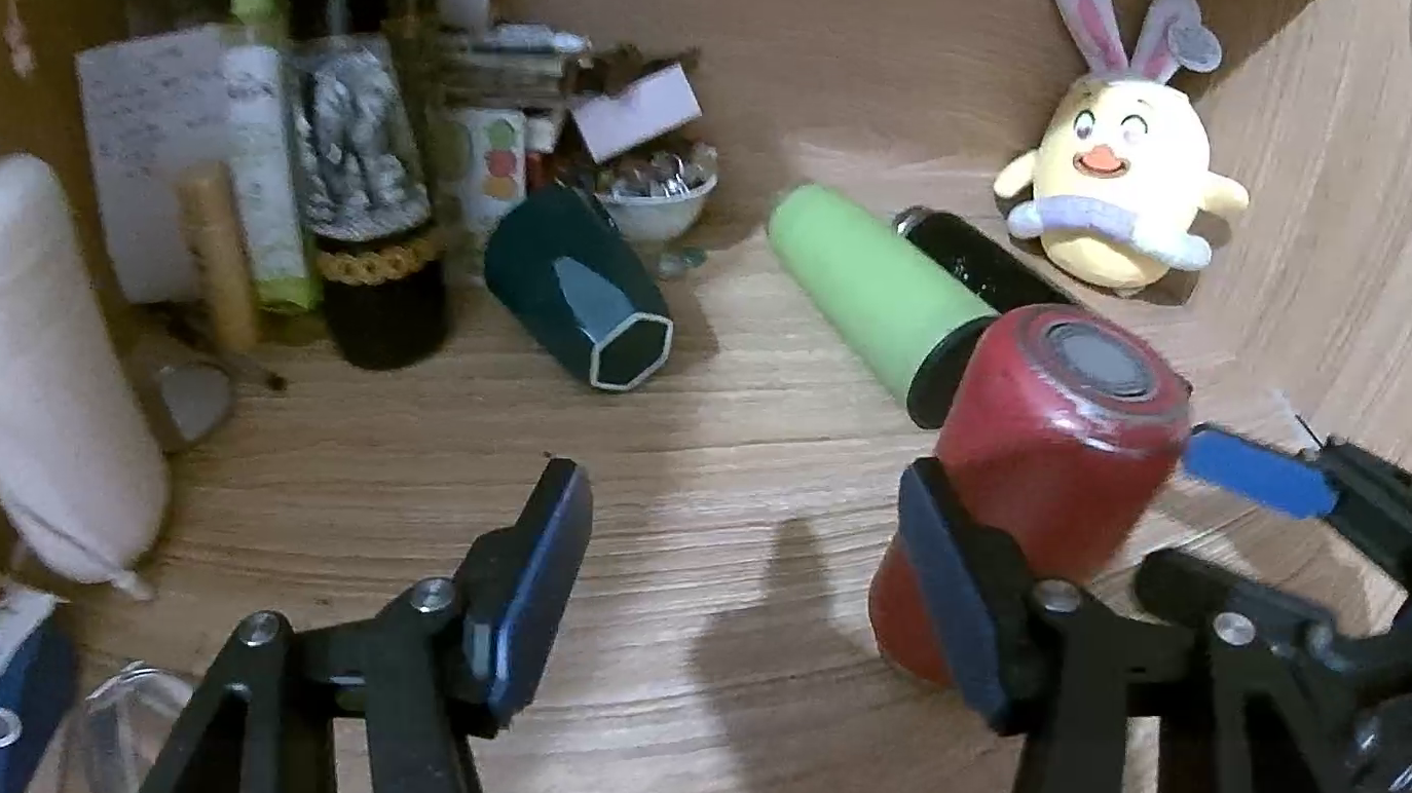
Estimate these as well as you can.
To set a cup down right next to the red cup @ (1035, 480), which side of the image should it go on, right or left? Right.
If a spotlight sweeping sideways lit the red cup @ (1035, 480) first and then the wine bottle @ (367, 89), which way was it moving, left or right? Left.
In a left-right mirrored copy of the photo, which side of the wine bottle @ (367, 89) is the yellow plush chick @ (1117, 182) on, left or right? Left.
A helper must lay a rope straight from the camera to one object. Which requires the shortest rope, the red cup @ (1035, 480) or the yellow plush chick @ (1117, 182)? The red cup.
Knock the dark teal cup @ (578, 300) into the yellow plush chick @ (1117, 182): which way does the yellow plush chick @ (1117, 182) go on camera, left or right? Right.
